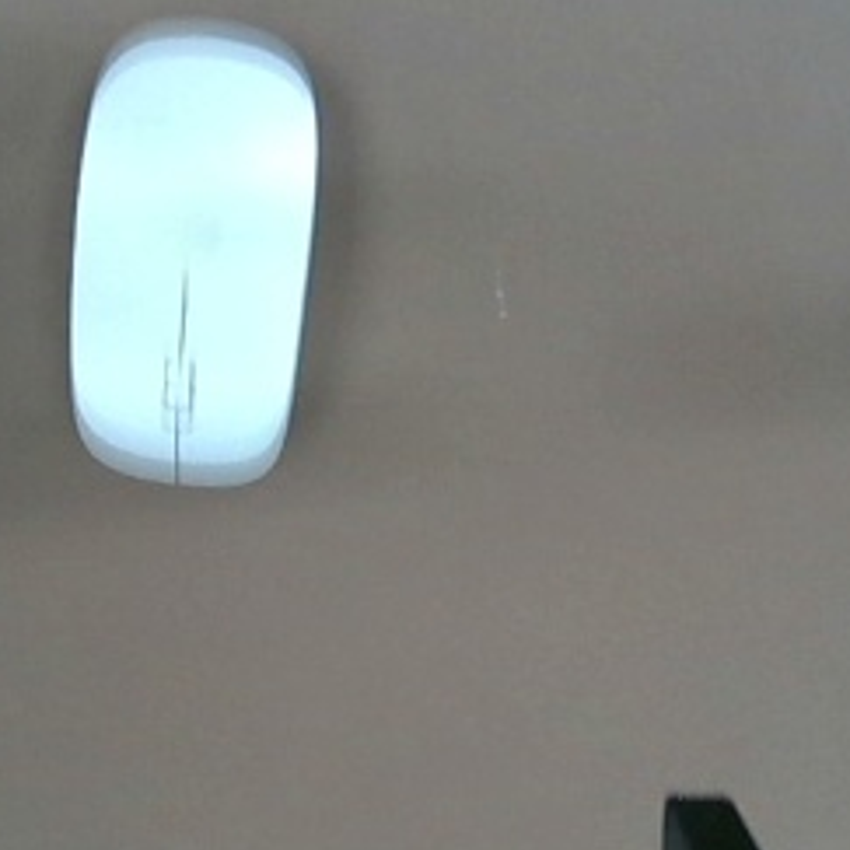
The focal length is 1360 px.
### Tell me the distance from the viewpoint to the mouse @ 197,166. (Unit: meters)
0.341

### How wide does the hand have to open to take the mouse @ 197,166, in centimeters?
6.0

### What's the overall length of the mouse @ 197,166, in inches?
4.9

